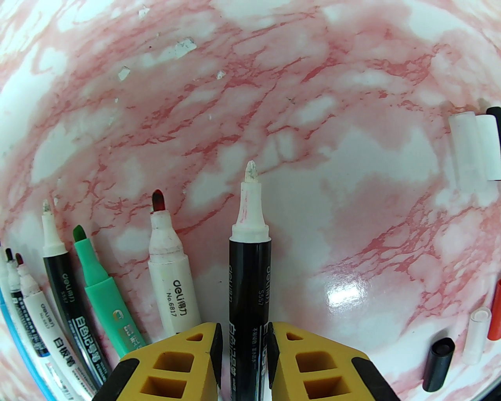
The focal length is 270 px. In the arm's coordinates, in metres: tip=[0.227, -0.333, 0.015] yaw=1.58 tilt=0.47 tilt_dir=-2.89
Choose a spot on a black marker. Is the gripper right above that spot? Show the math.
Black marker: at (249, 241)
Going straight down, the gripper lands at: (229, 323)
Offset right in the image ≈ 0.007 m
Offset up in the image ≈ 0.033 m
Image right, in the arm's axes = (cos(yaw), sin(yaw)) = (cos(1.58), sin(1.58)) = (-0.009, 1.000)
Image up, in the arm's axes = (-sin(yaw), cos(yaw)) = (-1.000, -0.009)
Move = offset right * image right + offset up * image up = 0.007 * (-0.009, 1.000) + 0.033 * (-1.000, -0.009) = (-0.033, 0.007) m
New position = tip + move = (0.227, -0.333) + (-0.033, 0.007) = (0.194, -0.326) m
Length of the move = sqrt((-0.033)^2 + 0.007^2) = 0.034 m
Lined up (within 0.02 m)? 0.034 >= 0.02, so no
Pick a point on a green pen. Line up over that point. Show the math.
Green pen: at (101, 290)
Going straight down, the gripper lands at: (229, 323)
Offset right in the image ≈ -0.055 m
Offset up in the image ≈ 0.008 m
Image right, in the arm's axes = (cos(yaw), sin(yaw)) = (cos(1.58), sin(1.58)) = (-0.009, 1.000)
Image up, in the arm's axes = (-sin(yaw), cos(yaw)) = (-1.000, -0.009)
Move = offset right * image right + offset up * image up = -0.055 * (-0.009, 1.000) + 0.008 * (-1.000, -0.009) = (-0.008, -0.055) m
New position = tip + move = (0.227, -0.333) + (-0.008, -0.055) = (0.219, -0.388) m
Length of the move = sqrt((-0.008)^2 + (-0.055)^2) = 0.056 m
Lined up before moving (within 0.02 m)? 0.056 >= 0.02, so no
